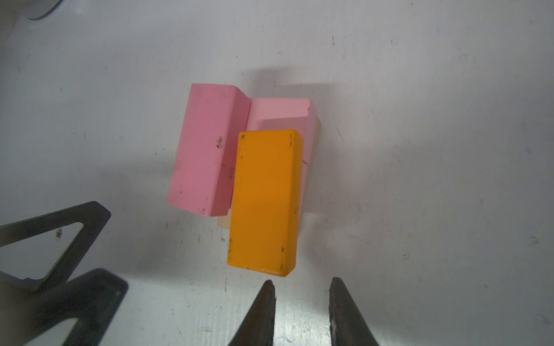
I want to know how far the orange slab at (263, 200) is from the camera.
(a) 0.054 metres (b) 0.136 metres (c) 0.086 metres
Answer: c
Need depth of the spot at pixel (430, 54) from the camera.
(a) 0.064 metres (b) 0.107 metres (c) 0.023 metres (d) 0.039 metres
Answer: b
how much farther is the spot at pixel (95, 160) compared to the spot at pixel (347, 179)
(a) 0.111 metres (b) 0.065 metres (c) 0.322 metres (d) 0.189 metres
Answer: b
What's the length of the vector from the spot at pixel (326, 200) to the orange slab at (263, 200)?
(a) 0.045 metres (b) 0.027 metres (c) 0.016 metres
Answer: a
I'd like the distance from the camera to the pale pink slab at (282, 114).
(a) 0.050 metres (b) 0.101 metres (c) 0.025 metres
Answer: b
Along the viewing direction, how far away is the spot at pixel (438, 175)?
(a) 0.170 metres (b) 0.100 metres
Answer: b
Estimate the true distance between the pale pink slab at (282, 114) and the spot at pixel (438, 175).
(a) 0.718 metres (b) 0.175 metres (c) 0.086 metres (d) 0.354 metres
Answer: c
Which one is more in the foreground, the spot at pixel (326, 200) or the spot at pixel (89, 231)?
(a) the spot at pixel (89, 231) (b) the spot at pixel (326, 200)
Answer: b
